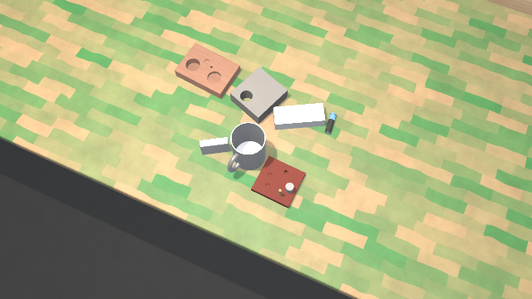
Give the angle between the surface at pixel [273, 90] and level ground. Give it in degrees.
0 deg

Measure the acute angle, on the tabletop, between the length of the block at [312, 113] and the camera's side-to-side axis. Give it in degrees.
5 deg

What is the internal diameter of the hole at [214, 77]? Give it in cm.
3.3 cm

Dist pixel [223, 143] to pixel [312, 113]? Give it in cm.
21.4 cm

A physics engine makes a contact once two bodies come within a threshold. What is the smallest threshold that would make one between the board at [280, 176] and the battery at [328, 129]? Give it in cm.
10.9 cm

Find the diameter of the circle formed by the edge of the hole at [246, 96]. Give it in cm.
2.9 cm

